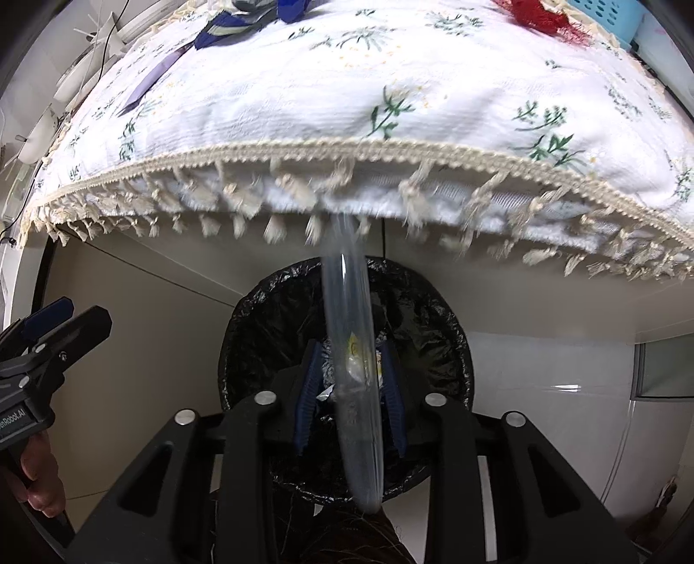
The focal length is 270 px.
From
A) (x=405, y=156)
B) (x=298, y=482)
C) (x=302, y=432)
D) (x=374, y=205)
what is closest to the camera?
(x=302, y=432)

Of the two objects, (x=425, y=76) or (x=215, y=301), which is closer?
(x=425, y=76)

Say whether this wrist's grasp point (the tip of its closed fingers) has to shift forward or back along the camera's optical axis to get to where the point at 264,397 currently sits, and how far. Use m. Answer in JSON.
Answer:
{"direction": "back", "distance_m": 0.055}

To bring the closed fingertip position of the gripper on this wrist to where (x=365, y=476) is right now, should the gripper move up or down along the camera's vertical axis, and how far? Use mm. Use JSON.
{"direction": "down", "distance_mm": 61}

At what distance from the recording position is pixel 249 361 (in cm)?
29.9

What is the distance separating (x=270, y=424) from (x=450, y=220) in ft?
0.383

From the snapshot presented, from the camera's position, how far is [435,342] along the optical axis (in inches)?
11.90

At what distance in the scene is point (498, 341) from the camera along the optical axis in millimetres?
807

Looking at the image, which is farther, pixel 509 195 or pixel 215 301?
pixel 215 301

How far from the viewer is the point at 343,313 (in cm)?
12.8

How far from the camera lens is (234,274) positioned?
0.504 meters

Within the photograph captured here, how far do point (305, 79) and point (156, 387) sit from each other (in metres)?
0.625

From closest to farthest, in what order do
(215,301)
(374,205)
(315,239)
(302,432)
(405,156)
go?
(302,432) < (405,156) < (374,205) < (315,239) < (215,301)

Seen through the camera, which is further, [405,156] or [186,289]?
[186,289]

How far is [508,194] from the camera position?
0.314 feet

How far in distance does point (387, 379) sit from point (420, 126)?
0.093 metres

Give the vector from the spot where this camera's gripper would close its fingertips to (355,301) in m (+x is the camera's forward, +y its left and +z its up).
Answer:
(0.000, 0.000, 0.028)

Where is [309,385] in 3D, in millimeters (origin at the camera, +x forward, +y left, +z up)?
(89, 16, -36)

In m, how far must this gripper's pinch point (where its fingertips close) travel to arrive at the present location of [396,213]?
0.075

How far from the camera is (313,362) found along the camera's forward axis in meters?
0.103

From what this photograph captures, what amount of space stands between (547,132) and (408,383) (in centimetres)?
10.4

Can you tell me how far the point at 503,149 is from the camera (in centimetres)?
7.5

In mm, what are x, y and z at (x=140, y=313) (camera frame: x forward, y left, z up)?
(390, 409, -59)

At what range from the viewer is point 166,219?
18.1 cm

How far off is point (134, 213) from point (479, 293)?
381 mm

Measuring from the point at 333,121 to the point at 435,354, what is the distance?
296 mm

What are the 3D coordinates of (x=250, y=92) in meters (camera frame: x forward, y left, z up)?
(0.080, 0.041, 0.075)
